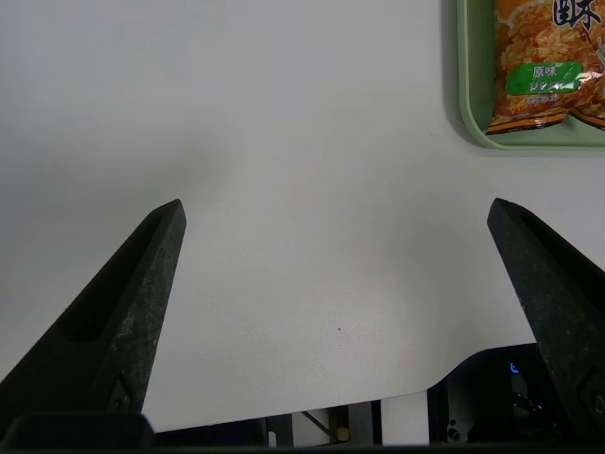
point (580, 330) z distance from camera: 0.082 metres
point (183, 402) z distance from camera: 0.248 metres
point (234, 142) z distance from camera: 0.251 metres
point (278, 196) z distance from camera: 0.258 metres
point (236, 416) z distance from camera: 0.255 metres
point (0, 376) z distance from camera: 0.226 metres
